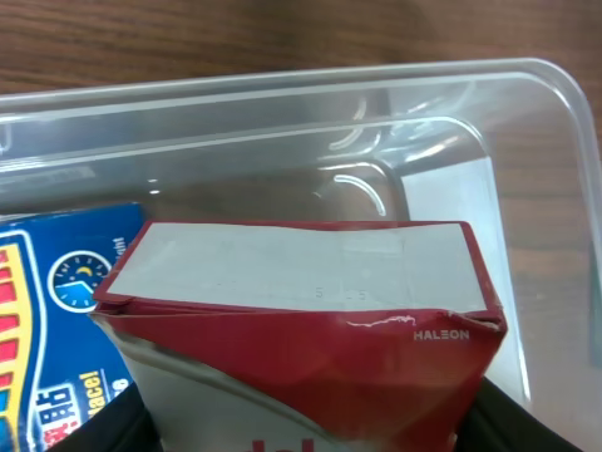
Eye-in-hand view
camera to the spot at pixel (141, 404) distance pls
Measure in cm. approx. 7.5 cm
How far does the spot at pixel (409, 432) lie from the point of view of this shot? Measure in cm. approx. 6.9 cm
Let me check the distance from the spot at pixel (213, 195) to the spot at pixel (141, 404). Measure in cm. approx. 11.7 cm
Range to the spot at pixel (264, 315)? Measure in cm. approx. 6.2 cm
